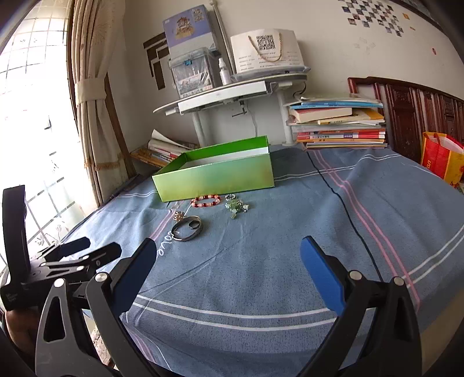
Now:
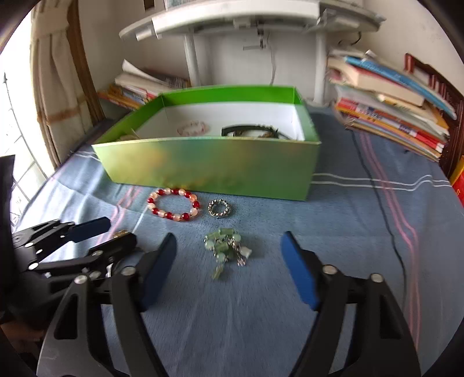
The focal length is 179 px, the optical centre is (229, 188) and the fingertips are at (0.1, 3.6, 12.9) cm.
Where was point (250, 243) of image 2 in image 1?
[248, 204]
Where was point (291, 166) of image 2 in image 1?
[260, 168]
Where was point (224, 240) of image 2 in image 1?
[235, 203]
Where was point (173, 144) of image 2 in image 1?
[200, 169]
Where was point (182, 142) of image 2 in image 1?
[205, 167]
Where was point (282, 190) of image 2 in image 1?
[261, 183]
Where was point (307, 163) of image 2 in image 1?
[268, 165]
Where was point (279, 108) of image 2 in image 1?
[258, 150]
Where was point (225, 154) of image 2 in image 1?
[228, 169]
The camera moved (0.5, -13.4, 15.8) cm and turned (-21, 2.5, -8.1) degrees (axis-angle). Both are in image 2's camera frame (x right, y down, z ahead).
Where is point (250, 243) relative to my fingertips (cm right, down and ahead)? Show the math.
Same point in image 1: (248, 204)
Lens distortion: small
Corrected for the turn = (248, 204) rotated by (21, -2.5, 8.1) degrees = (243, 139)
Disparity in y = 139 - 243 = -104 px
Pixels from centre = 139 - 188 = -49 px
Depth = (focal length * move down - pixels from centre * move ahead) / disparity = (179 * (-13.4) - (-49) * 15.8) / (-104) = (-2398.6 - (-774.2)) / (-104) = -1624.4 / (-104) = 15.6 cm
Right of the camera: about 2.0 cm
Down from the camera: about 5.0 cm
From the fingertips = (right, down, depth) - fingertips = (2.0, 5.0, 15.6) - (0.1, 3.6, 12.9) = (1.9, 1.4, 2.7) cm
If I closed now, would that point be between the fingertips? no
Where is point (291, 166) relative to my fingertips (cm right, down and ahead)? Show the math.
Same point in image 1: (260, 168)
Lens distortion: small
Corrected for the turn = (260, 168) rotated by (21, -2.5, 8.1) degrees = (263, 101)
Disparity in y = 101 - 166 = -65 px
Pixels from centre = 101 - 188 = -87 px
Depth = (focal length * move down - pixels from centre * move ahead) / disparity = (179 * (-13.4) - (-87) * 15.8) / (-65) = (-2398.6 - (-1374.6)) / (-65) = -1024 / (-65) = 15.8 cm
Right of the camera: about 5.8 cm
Down from the camera: about -2.0 cm
From the fingertips = (right, down, depth) - fingertips = (5.8, -2.0, 15.8) - (0.1, 3.6, 12.9) = (5.7, -5.6, 2.9) cm
If I closed now, would that point be between the fingertips? no
